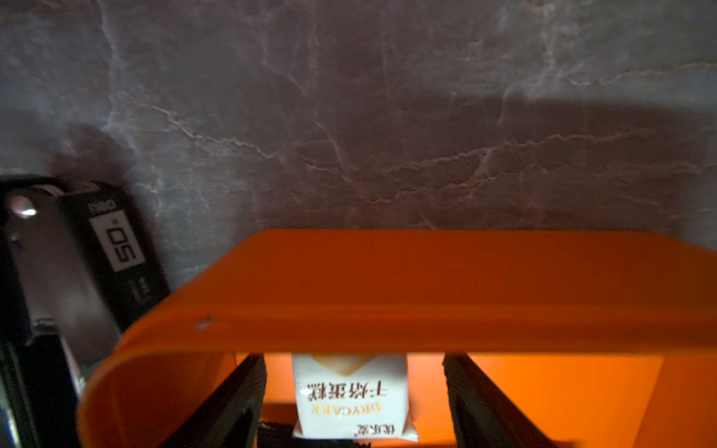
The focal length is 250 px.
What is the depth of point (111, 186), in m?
0.093
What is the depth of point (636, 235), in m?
0.093
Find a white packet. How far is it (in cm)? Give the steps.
Location: (352, 389)
Endpoints: (296, 397), (407, 397)
Size in the image = 407 − 296 = 111 px
Real size ≈ 4.2 cm
Depth = focal length × real size ÷ size in the image = 250 × 4.2 ÷ 111 = 9.5 cm
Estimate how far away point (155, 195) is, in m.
0.098
